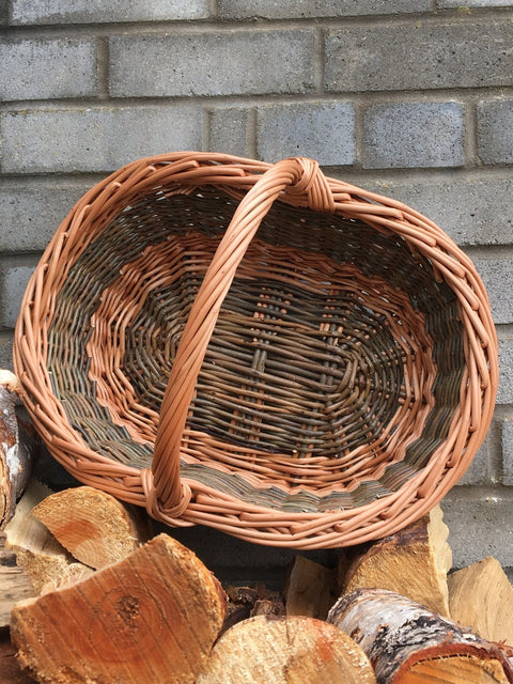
the basket rim at (292, 195) to point (162, 344) straight line:
0.239 m
real distance the woven willow basket at (258, 348) to the arched handle at (206, 314):
0.311 m
sensor-to-arched handle at (206, 314) distance:
0.794 m
point (162, 344) distance to camera:
1.089 m
